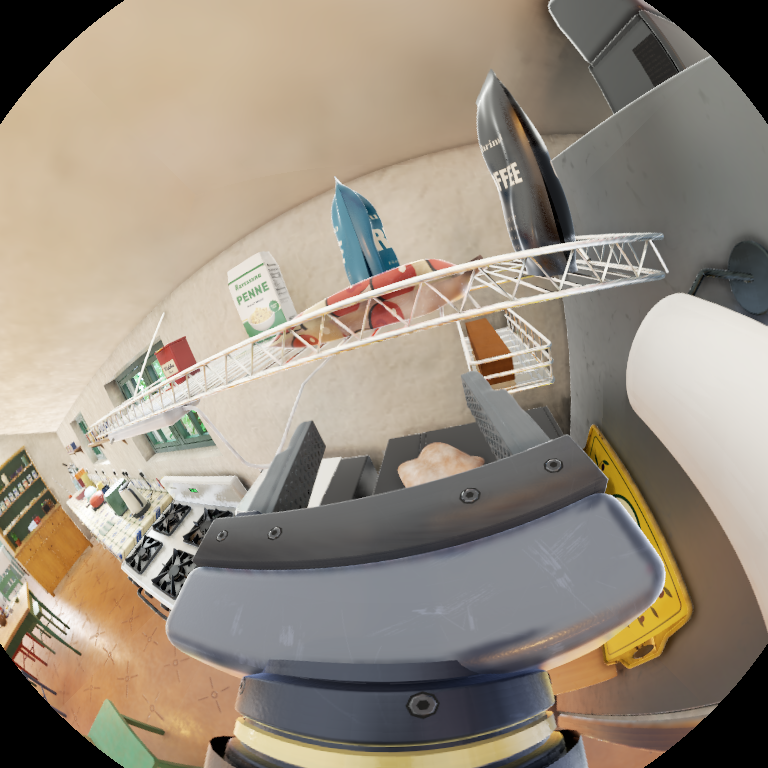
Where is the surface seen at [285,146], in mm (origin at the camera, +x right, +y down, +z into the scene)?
(-196, -471, 388)

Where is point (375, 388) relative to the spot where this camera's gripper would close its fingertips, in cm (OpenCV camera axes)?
(-2.6, -0.4, 61.4)

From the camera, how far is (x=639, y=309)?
24.5 cm

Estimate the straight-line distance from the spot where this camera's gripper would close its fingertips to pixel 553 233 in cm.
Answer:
24.1

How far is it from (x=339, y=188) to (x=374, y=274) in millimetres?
131

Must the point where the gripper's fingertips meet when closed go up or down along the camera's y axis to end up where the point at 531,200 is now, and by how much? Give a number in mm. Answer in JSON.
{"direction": "up", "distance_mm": 197}

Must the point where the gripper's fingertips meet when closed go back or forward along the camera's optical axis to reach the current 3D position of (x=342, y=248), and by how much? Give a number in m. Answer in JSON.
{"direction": "forward", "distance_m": 0.194}

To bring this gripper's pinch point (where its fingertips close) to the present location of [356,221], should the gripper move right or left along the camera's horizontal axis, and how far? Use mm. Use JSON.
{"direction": "left", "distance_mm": 39}

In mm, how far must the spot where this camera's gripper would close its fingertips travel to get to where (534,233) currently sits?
232

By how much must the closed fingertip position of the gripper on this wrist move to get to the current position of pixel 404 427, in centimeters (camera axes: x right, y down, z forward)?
(5.7, 11.1, 65.3)

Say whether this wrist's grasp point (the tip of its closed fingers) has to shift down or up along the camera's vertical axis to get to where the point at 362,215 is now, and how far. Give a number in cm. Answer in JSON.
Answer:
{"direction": "up", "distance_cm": 24.0}

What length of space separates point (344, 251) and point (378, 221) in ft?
0.215

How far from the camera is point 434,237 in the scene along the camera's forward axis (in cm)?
57.1

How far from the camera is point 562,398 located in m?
0.676

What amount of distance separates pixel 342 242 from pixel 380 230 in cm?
5.5

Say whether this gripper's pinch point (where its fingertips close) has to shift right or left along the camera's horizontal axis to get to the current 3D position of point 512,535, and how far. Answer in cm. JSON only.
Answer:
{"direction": "right", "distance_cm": 2.1}

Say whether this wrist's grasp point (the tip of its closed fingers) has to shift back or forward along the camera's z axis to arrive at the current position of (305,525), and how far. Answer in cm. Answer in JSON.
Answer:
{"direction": "back", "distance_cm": 9.2}

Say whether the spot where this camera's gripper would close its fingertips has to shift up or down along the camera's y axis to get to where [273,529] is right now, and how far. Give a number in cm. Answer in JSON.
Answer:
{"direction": "down", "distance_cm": 2.3}

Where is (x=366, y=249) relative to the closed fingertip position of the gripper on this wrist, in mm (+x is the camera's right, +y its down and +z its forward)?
(-26, -194, 184)

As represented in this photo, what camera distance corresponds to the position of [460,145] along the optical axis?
1.492 feet
